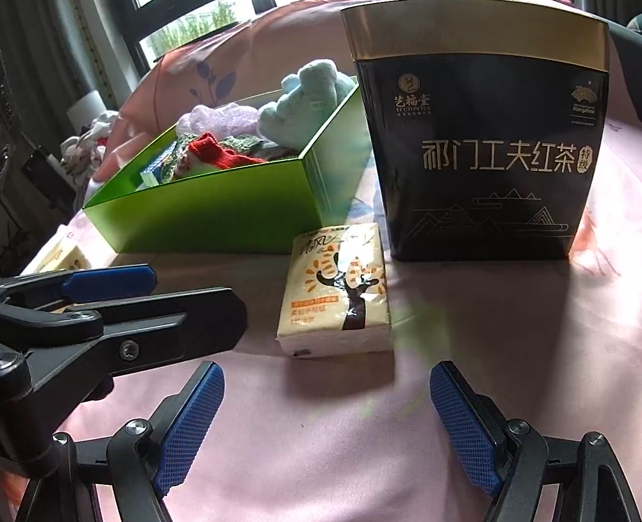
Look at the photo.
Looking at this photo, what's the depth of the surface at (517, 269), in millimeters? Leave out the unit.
153
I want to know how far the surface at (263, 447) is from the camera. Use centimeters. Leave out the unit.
11.9
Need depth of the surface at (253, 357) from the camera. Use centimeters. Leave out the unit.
15.8
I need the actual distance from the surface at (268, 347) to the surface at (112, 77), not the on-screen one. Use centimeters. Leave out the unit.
152.2
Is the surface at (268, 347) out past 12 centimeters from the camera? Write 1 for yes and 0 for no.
1
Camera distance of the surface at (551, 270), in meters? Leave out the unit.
0.145
